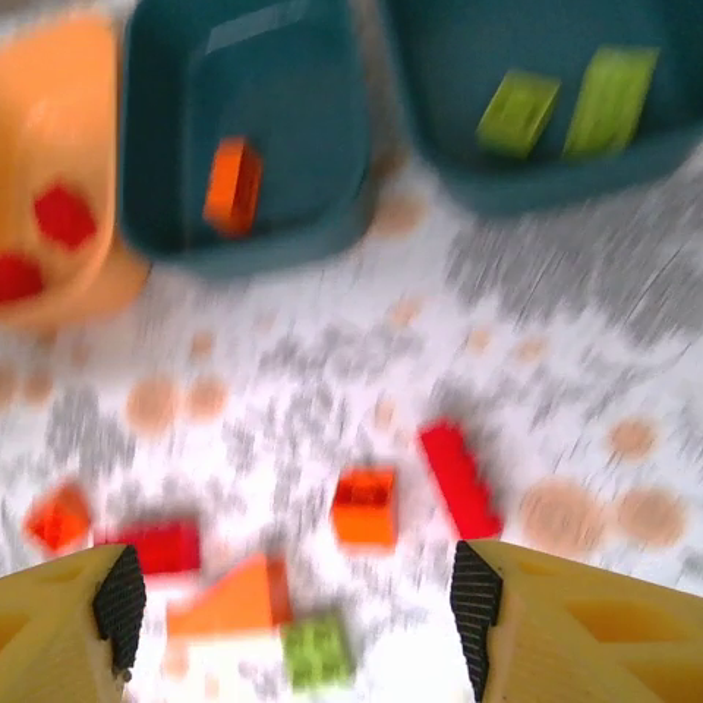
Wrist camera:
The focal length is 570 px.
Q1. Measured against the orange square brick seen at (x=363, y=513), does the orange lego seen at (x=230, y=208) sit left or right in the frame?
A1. left

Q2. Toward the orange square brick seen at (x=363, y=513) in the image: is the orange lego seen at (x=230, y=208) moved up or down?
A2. down

